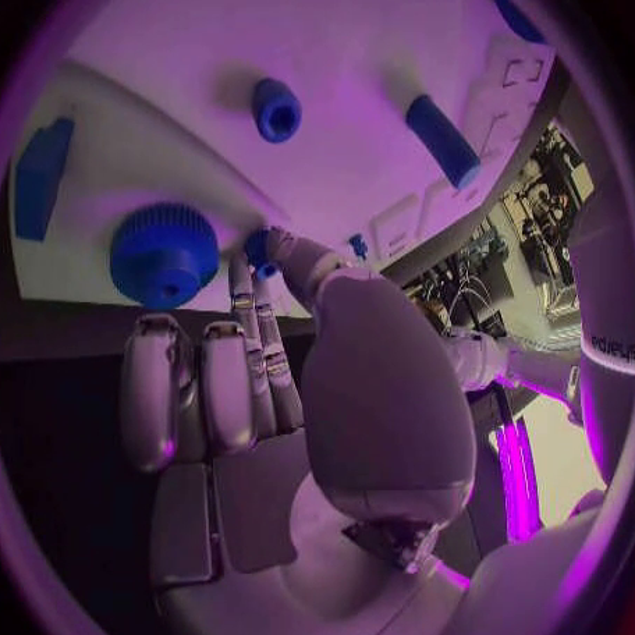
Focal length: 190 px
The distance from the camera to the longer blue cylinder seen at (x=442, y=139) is 6 centimeters.
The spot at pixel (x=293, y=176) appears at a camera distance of 8 centimeters.
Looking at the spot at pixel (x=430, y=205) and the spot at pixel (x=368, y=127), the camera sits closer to the spot at pixel (x=368, y=127).
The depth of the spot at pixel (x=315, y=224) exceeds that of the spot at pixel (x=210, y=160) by 7 centimeters.
